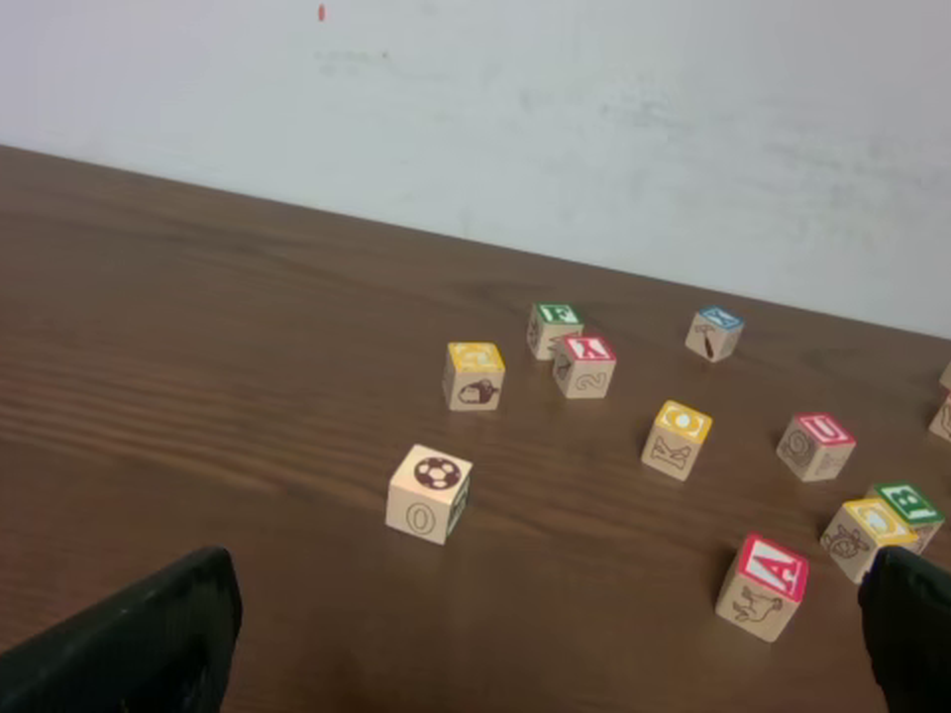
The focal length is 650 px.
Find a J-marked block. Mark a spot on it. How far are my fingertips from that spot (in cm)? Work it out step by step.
Where the fingertips would meet: pixel (538, 585), depth ≈ 9.5 cm
J-marked block: pixel (680, 428), depth ≈ 37.1 cm
Forward = object depth - fingertip depth = 37.1 - 9.5 = 27.6 cm
Right of the fingertips ≈ 7.9 cm
Down from the fingertips ≈ 0.7 cm
Total distance = sqrt(forward^2 + right^2 + down^2) = sqrt(27.6^2 + 7.9^2 + 0.7^2) = 28.7 cm
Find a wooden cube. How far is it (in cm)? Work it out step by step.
Pixel: (763, 591)
Opposite edges: (743, 629), (783, 547)
Apparent size = sqrt((783 - 743)^2 + (629 - 547)^2) = 91 px
True size ≈ 4.2 cm
Distance = focal length * true size / apparent size = 650 * 4.2 / 91 = 30.0 cm
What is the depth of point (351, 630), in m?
0.26
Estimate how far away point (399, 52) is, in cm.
52.9
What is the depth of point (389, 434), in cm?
36.1
